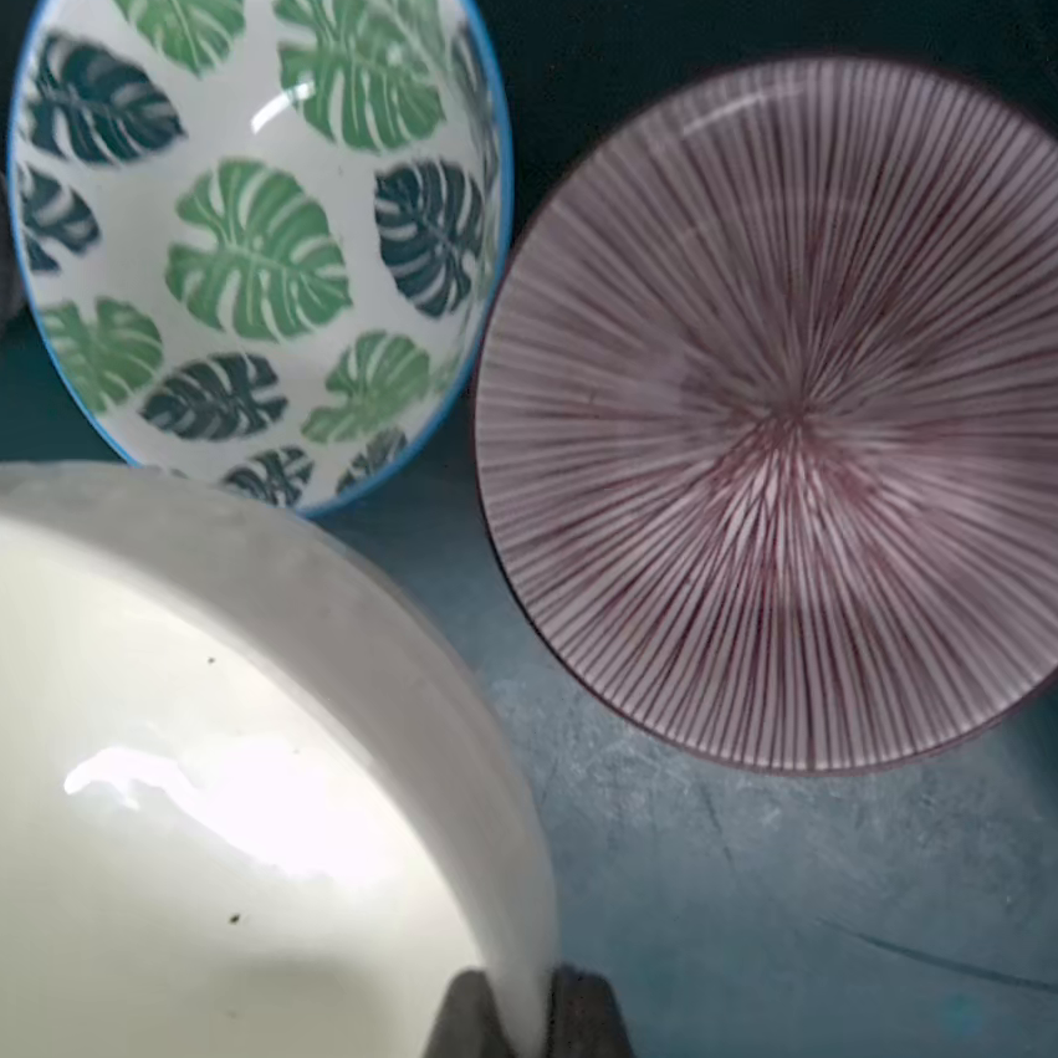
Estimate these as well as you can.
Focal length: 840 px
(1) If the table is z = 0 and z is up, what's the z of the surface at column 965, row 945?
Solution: 0 mm
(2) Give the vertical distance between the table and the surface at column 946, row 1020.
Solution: 0 mm
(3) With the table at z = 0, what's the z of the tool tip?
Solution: 137 mm
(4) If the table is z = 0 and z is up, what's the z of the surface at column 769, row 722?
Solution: 50 mm
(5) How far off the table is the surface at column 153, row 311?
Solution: 36 mm
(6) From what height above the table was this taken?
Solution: 215 mm
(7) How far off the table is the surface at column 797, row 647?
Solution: 31 mm
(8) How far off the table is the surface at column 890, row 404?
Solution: 16 mm
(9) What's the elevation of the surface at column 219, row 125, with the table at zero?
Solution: 20 mm
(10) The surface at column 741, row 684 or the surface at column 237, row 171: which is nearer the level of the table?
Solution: the surface at column 237, row 171
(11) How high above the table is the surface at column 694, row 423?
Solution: 15 mm
